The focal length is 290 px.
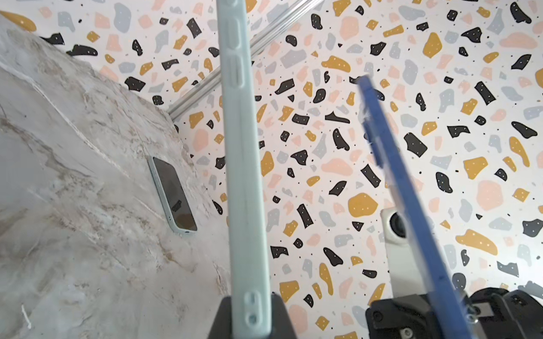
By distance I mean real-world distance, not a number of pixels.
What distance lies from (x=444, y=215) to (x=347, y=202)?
20.9cm

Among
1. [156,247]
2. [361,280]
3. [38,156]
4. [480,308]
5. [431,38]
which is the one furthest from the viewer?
[431,38]

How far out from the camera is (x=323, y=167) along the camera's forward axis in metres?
0.752

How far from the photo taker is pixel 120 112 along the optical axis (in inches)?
21.03

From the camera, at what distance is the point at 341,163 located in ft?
2.446

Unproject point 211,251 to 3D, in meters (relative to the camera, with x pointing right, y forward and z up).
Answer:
(-0.119, 0.562, -0.148)

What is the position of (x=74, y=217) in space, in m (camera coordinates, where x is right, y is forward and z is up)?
(-0.219, 0.306, -0.049)

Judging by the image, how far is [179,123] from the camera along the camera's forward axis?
0.841m

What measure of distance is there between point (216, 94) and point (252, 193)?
79.2 cm

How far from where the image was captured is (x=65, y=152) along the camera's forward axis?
346mm

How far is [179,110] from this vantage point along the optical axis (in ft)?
2.696

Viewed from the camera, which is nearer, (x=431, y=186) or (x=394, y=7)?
(x=431, y=186)

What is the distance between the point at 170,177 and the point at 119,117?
142mm

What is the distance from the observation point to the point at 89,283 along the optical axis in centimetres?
28.3

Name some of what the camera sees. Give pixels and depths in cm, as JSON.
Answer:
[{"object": "case", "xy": [242, 146], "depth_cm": 8.6}, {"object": "blue-edged phone", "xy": [408, 214], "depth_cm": 14.4}]

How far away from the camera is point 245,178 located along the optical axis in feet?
0.275

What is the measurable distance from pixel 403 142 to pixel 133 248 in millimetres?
635

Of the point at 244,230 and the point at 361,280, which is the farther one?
the point at 361,280
